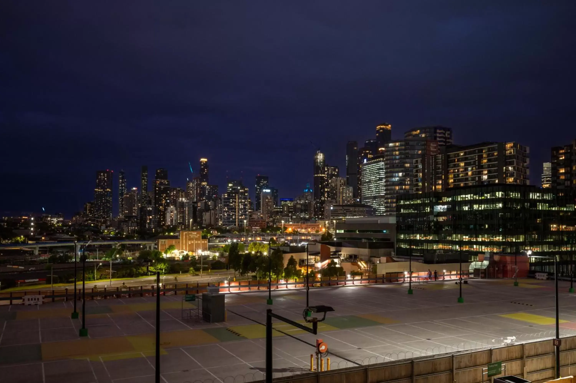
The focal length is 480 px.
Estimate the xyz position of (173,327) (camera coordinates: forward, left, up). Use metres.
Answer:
(36.34, 8.67, -10.26)

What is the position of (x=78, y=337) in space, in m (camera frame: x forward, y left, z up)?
(32.38, 14.10, -9.85)

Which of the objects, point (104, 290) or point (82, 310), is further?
point (104, 290)

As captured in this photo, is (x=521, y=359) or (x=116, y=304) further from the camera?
(x=116, y=304)

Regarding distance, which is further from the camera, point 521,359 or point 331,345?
point 331,345

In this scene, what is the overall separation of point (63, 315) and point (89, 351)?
1352cm

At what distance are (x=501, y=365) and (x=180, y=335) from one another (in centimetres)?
2074

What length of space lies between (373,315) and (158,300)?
89.6 ft

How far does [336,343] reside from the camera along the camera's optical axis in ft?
103

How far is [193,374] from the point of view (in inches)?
963

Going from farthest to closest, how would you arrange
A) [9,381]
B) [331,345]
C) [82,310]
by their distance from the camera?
[82,310] > [331,345] > [9,381]

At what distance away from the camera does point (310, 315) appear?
21891 mm

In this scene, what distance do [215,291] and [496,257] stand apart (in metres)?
55.9

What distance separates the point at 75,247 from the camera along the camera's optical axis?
131 feet

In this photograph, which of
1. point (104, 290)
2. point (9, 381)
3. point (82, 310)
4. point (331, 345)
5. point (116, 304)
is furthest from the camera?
point (104, 290)

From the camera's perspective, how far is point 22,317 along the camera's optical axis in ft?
130

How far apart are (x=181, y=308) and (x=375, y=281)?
31122mm

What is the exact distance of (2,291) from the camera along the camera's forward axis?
74.9 meters

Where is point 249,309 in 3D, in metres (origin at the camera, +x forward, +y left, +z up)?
(44.09, 3.55, -10.87)

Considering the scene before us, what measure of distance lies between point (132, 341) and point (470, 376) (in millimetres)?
20962

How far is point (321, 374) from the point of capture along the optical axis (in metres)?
19.3

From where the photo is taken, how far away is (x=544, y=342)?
23.9 m

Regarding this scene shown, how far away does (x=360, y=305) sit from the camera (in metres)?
47.3
